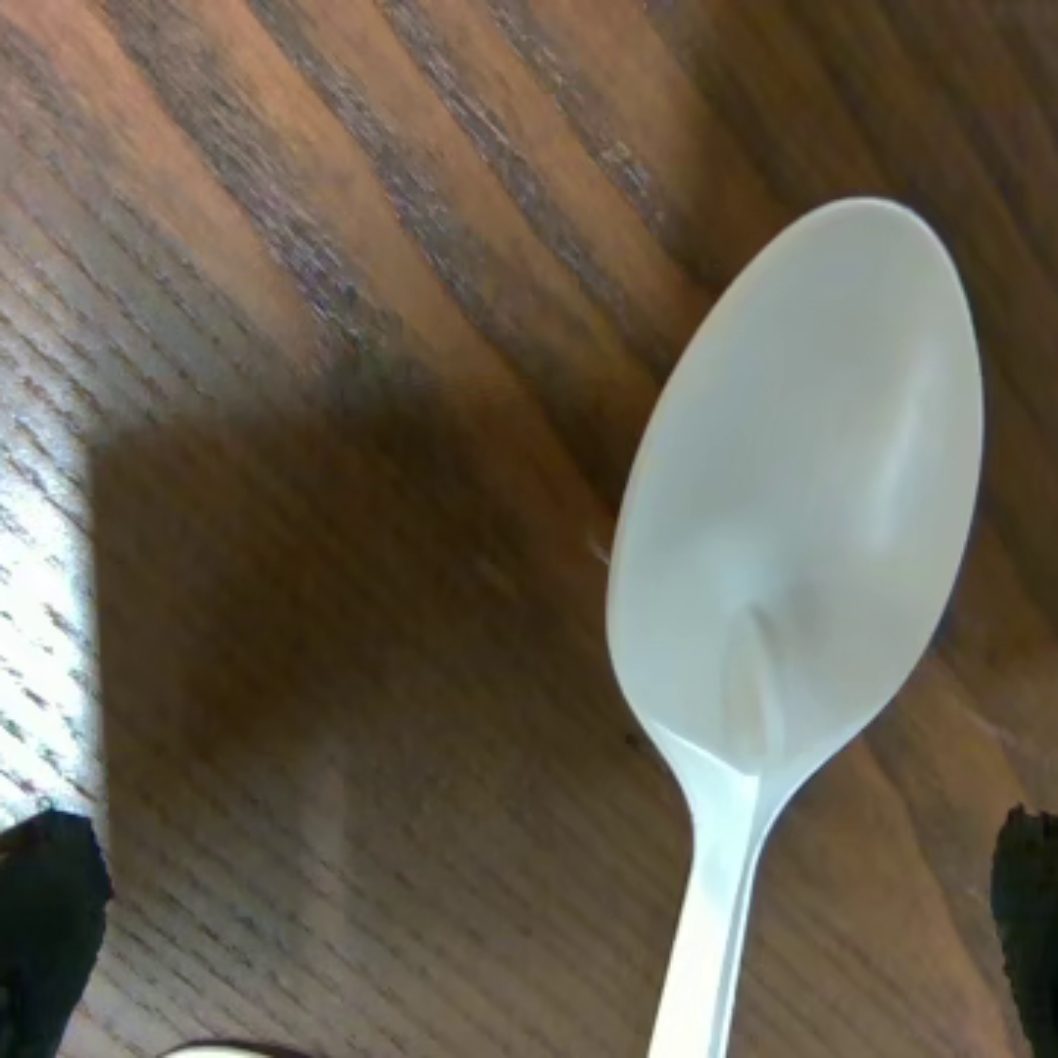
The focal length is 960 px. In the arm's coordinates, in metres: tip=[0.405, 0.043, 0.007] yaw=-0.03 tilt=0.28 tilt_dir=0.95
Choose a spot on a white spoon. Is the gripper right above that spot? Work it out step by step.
White spoon: pixel (803, 480)
Going straight down, the gripper lands at: (505, 782)
Offset right in the image: about 0.031 m
Offset up in the image: about 0.037 m
Image right, in the arm's axes = (cos(yaw), sin(yaw)) = (cos(-0.03), sin(-0.03)) = (1.000, -0.030)
Image up, in the arm's axes = (-sin(yaw), cos(yaw)) = (0.030, 1.000)
Move = offset right * image right + offset up * image up = 0.031 * (1.000, -0.030) + 0.037 * (0.030, 1.000) = (0.032, 0.036) m
Goal = tip + move = (0.405, 0.043) + (0.032, 0.036) = (0.437, 0.079) m
Distance to move = sqrt(0.032^2 + 0.036^2) = 0.048 m
Lined up (within 0.02 m)? 0.048 >= 0.02, so no
